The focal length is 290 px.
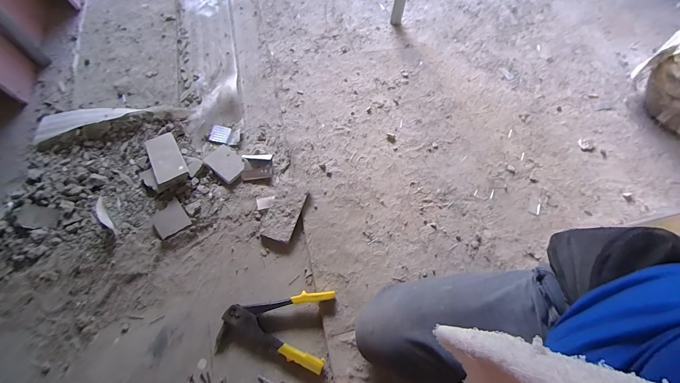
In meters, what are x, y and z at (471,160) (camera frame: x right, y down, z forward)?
(0.392, -0.092, 0.861)

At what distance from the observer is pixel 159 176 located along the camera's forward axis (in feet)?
2.431

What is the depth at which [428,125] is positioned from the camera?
0.899m

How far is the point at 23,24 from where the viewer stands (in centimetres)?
91.4

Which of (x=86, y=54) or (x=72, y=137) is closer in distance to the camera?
(x=72, y=137)

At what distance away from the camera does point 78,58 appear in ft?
3.302

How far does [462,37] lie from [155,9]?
1.143 m

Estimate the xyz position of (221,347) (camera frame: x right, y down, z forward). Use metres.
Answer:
(-0.248, 0.326, 0.605)

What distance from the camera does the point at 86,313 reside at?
589mm

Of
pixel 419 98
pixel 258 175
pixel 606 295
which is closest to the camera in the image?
pixel 606 295

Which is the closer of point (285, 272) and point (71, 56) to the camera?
point (285, 272)

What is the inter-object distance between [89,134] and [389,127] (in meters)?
0.906

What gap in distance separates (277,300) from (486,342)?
507 millimetres

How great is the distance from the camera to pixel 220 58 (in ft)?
3.252

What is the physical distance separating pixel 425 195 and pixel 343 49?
1.932 feet

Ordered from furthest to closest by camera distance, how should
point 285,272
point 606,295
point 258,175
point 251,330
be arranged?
point 258,175 > point 285,272 > point 251,330 > point 606,295

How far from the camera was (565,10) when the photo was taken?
1.169 metres

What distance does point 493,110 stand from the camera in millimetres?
942

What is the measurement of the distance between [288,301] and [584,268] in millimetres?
551

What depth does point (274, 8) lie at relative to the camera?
42.53 inches

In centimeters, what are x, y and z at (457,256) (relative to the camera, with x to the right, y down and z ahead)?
(30.1, 16.6, 73.8)

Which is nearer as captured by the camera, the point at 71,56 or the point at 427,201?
the point at 427,201

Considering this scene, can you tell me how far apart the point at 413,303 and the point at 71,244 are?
85.2 centimetres
